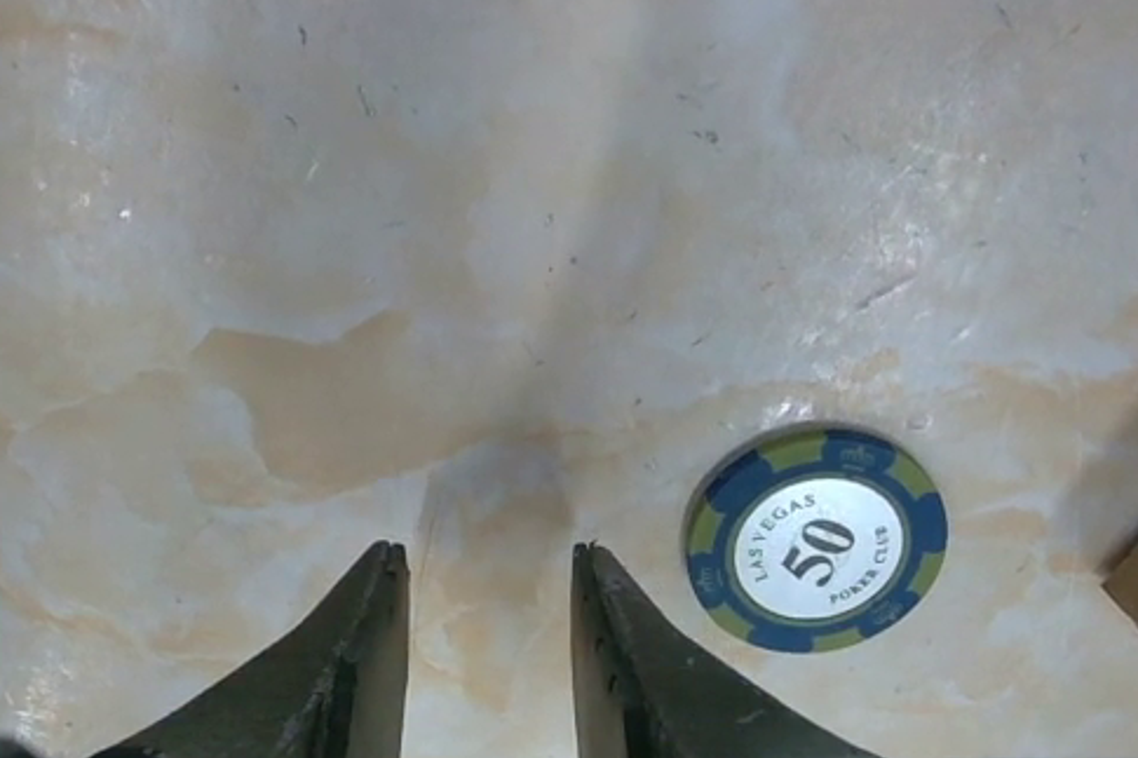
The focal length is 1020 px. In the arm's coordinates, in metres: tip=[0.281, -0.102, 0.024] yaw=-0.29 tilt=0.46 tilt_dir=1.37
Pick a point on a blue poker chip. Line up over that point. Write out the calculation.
Blue poker chip: at (820, 517)
Spot straight below the gripper: (491, 533)
Offset right in the image ≈ 0.051 m
Offset up in the image ≈ 0.005 m
Image right, in the arm's axes = (cos(yaw), sin(yaw)) = (cos(-0.29), sin(-0.29)) = (0.958, -0.286)
Image up, in the arm's axes = (-sin(yaw), cos(yaw)) = (0.286, 0.958)
Move = offset right * image right + offset up * image up = 0.051 * (0.958, -0.286) + 0.005 * (0.286, 0.958) = (0.050, -0.010) m
New position = tip + move = (0.281, -0.102) + (0.050, -0.010) = (0.331, -0.112) m
Distance to move = sqrt(0.050^2 + (-0.010)^2) = 0.051 m
Lined up already (within 0.02 m)? 0.051 >= 0.02, so no
